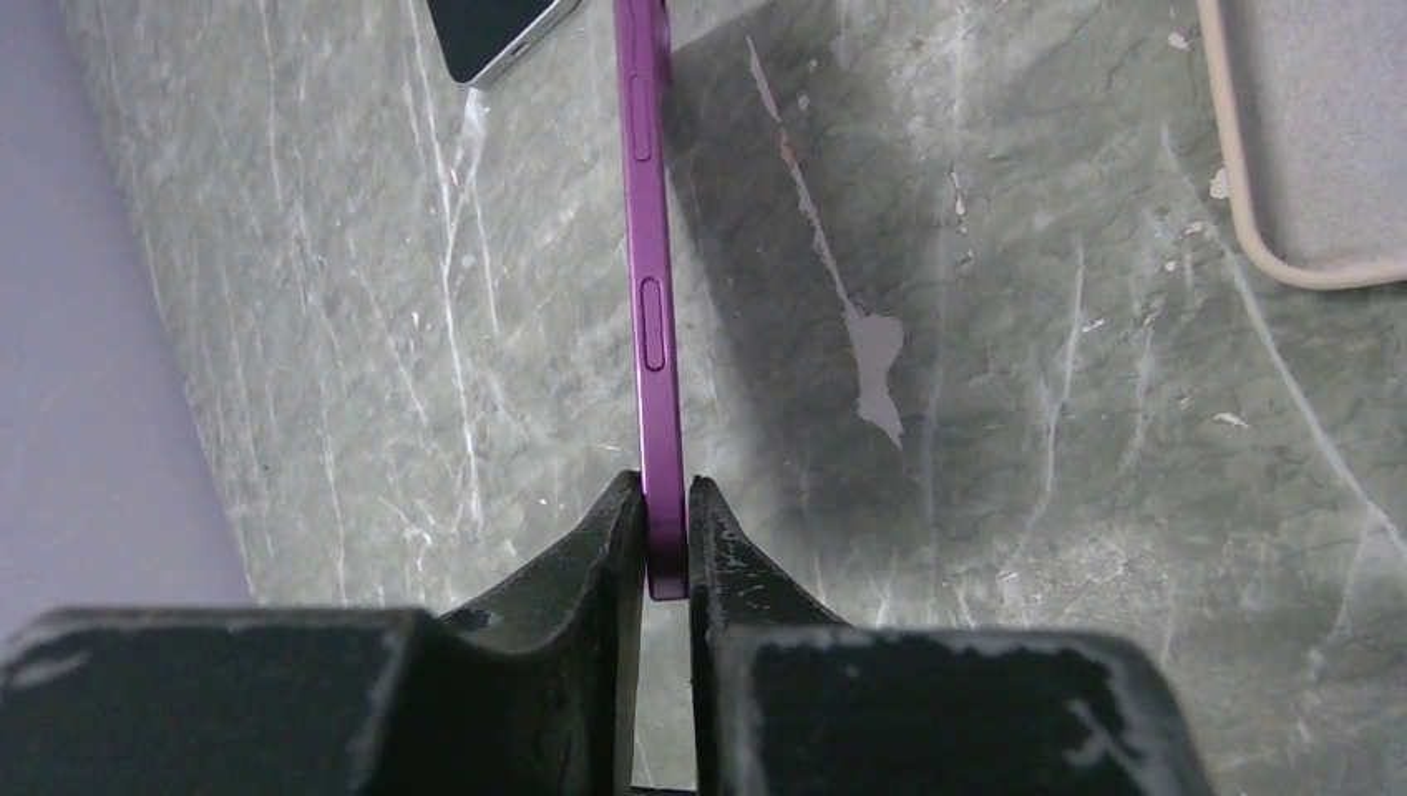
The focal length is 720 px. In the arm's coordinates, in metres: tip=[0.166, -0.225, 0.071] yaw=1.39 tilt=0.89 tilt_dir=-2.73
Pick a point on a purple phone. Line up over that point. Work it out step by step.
Purple phone: at (657, 415)
Going straight down, the gripper lands at: (810, 430)
Error right in the image ≈ -0.001 m
Error up in the image ≈ 0.015 m
Image right, in the arm's axes = (cos(yaw), sin(yaw)) = (cos(1.39), sin(1.39)) = (0.180, 0.984)
Image up, in the arm's axes = (-sin(yaw), cos(yaw)) = (-0.984, 0.180)
Move = error right × image right + error up × image up = -0.001 × (0.180, 0.984) + 0.015 × (-0.984, 0.180) = (-0.015, 0.002) m
Target = tip + move = (0.166, -0.225) + (-0.015, 0.002) = (0.151, -0.223) m
Distance to move = √((-0.015)² + 0.002²) = 0.015 m
Lined up before the move (within 0.02 m)? 0.015 < 0.02, so yes
